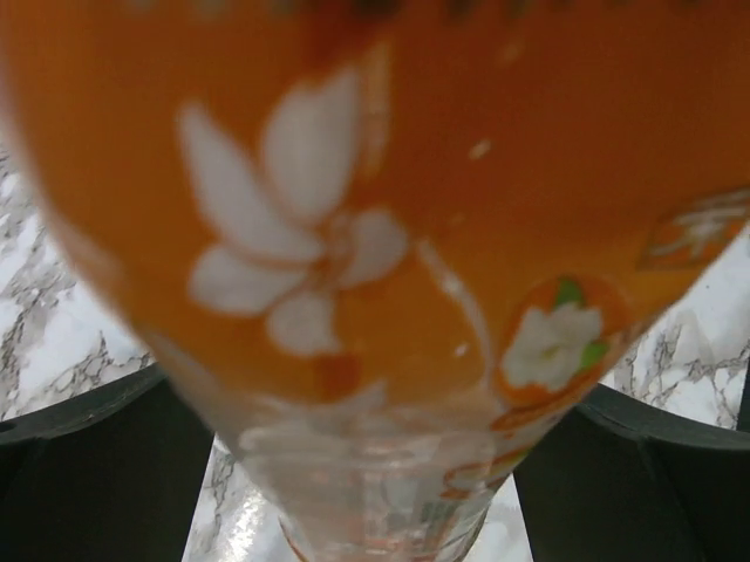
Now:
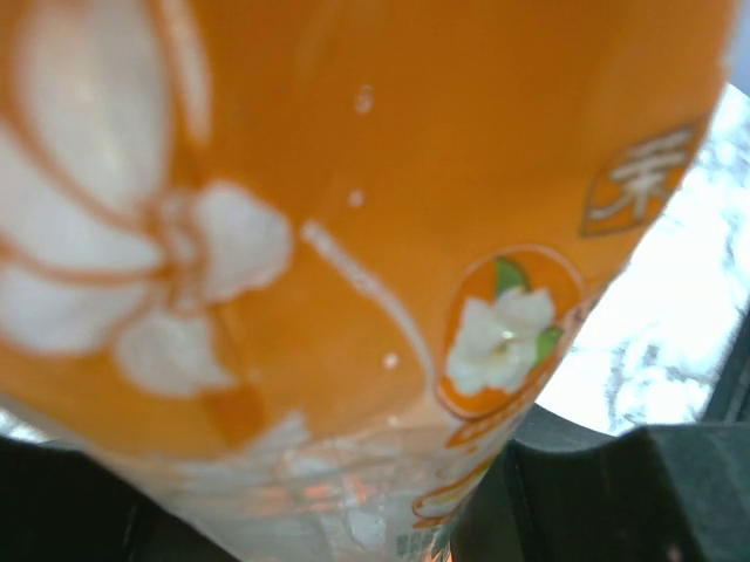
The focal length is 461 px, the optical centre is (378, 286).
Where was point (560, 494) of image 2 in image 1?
on the gripper
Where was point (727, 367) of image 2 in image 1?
out of view
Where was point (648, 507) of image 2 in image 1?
on the gripper
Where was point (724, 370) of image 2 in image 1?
out of view
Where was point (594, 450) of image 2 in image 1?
on the gripper
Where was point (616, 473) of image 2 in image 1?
on the gripper
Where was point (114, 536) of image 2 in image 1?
on the gripper
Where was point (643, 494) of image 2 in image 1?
on the gripper
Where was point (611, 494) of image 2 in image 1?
on the gripper
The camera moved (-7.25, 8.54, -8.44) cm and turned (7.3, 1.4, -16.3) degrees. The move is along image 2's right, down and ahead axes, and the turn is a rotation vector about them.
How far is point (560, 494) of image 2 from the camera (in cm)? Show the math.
Match in image 1: it moves with the camera, so can't triangulate
Estimated depth: about 3.2 cm
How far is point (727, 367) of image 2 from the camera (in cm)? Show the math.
Match in image 1: out of view, so can't triangulate
Estimated depth: about 42.4 cm
